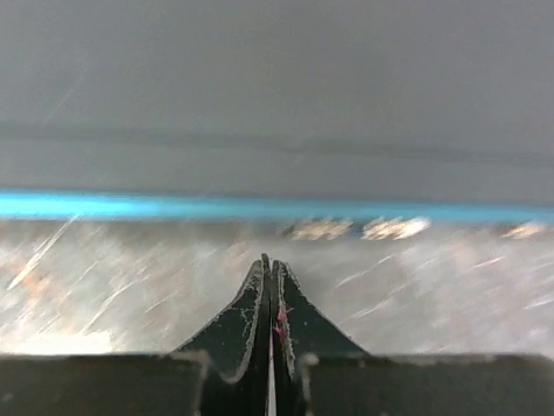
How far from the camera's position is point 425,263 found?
188mm

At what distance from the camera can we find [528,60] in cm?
15.4

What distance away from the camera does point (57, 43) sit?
4.47 inches

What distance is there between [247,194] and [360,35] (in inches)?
2.33

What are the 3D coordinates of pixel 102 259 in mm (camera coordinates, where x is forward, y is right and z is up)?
(154, -59, -17)

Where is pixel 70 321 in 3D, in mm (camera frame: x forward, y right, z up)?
(151, -69, -38)

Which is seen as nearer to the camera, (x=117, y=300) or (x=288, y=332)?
(x=288, y=332)

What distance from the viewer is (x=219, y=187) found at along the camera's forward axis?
0.123 m

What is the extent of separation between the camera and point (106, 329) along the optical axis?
15.4cm

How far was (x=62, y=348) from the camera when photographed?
150mm

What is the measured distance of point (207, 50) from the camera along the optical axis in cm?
12.4

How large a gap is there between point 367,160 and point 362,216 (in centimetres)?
1.7

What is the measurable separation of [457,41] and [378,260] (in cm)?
8.5

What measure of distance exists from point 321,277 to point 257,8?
9.8 cm

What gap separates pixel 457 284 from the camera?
0.192m

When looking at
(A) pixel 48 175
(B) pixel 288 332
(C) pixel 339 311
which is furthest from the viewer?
(C) pixel 339 311

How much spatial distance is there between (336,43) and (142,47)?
55 mm

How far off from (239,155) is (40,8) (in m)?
0.061

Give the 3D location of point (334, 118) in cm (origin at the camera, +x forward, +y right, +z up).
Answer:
(13.3, 1.7, 2.6)

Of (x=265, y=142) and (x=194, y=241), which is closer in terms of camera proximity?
(x=265, y=142)

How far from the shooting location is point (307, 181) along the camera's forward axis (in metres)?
0.130

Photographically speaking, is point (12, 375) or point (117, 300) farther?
point (117, 300)

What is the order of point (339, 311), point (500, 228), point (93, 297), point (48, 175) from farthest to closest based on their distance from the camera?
1. point (500, 228)
2. point (339, 311)
3. point (93, 297)
4. point (48, 175)
